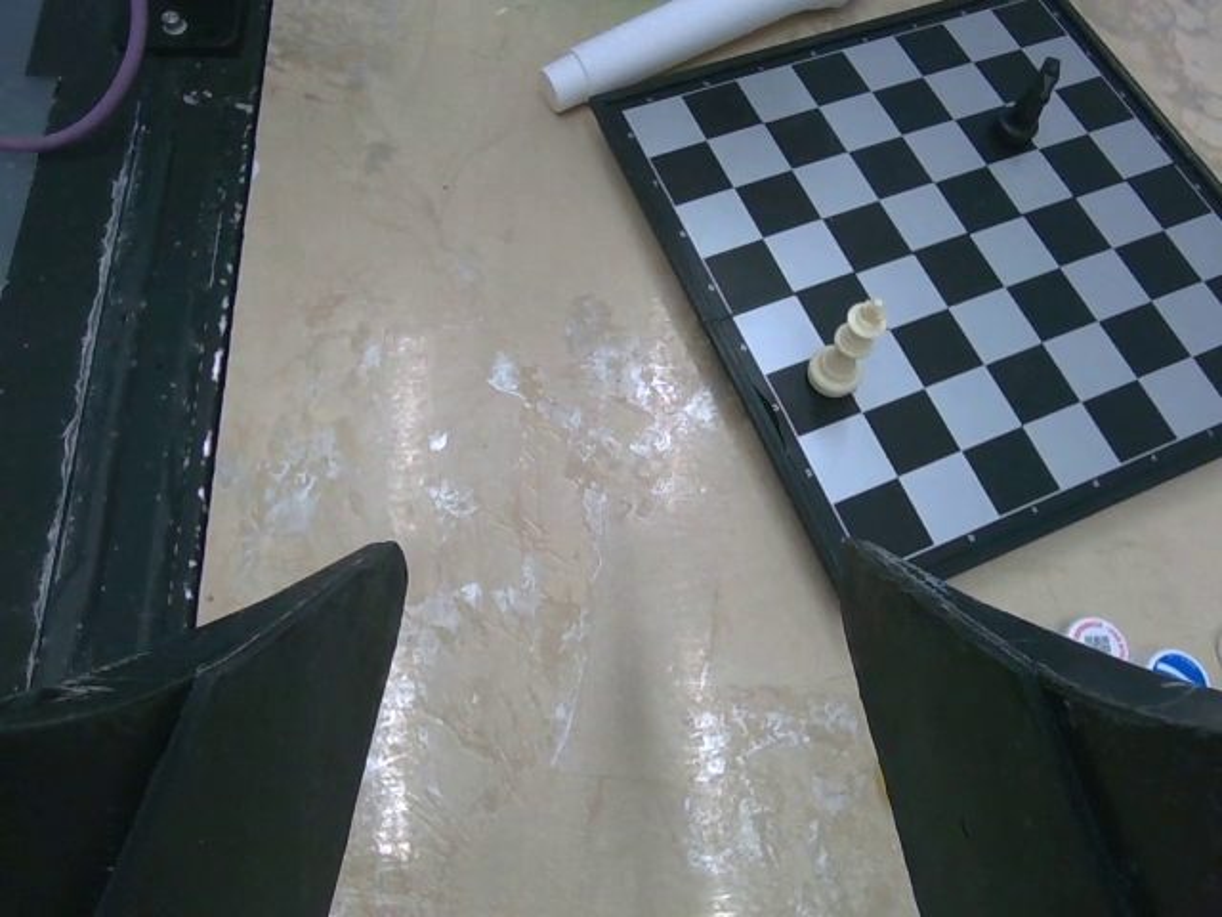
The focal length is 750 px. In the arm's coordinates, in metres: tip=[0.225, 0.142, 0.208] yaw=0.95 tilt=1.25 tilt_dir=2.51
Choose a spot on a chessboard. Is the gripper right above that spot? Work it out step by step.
Chessboard: pixel (816, 176)
Going straight down, the gripper lands at: (598, 672)
Offset right in the image ≈ 0.114 m
Offset up in the image ≈ 0.261 m
Image right, in the arm's axes = (cos(yaw), sin(yaw)) = (cos(0.95), sin(0.95)) = (0.582, 0.813)
Image up, in the arm's axes = (-sin(yaw), cos(yaw)) = (-0.813, 0.582)
Move = offset right × image right + offset up × image up = 0.114 × (0.582, 0.813) + 0.261 × (-0.813, 0.582) = (-0.146, 0.245) m
Target = tip + move = (0.225, 0.142) + (-0.146, 0.245) = (0.079, 0.387) m
Length of the move = √((-0.146)² + 0.245²) = 0.285 m
Lined up (within 0.02 m)? 0.285 ≥ 0.02, so no
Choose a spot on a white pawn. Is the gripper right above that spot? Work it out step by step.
White pawn: pixel (833, 373)
Going straight down, the gripper lands at: (598, 672)
Offset right in the image ≈ 0.107 m
Offset up in the image ≈ 0.133 m
Image right, in the arm's axes = (cos(yaw), sin(yaw)) = (cos(0.95), sin(0.95)) = (0.582, 0.813)
Image up, in the arm's axes = (-sin(yaw), cos(yaw)) = (-0.813, 0.582)
Move = offset right × image right + offset up × image up = 0.107 × (0.582, 0.813) + 0.133 × (-0.813, 0.582) = (-0.046, 0.164) m
Target = tip + move = (0.225, 0.142) + (-0.046, 0.164) = (0.179, 0.306) m
Length of the move = √((-0.046)² + 0.164²) = 0.170 m
Lined up (within 0.02 m)? 0.170 ≥ 0.02, so no
